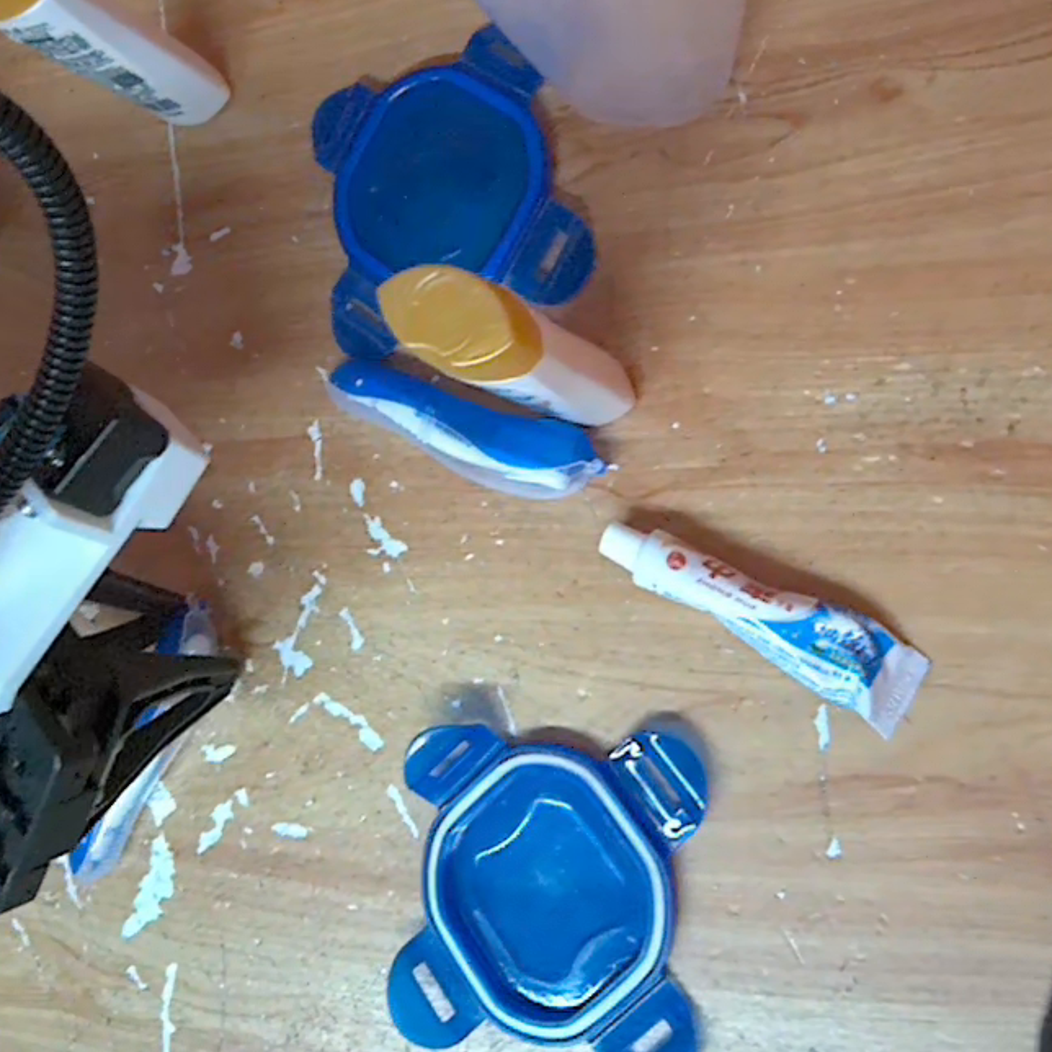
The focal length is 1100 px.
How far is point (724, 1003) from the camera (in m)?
0.34
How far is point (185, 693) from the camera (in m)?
0.37
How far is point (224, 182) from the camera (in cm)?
45.3
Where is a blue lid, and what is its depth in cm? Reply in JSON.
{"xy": [544, 860], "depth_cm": 36.5}
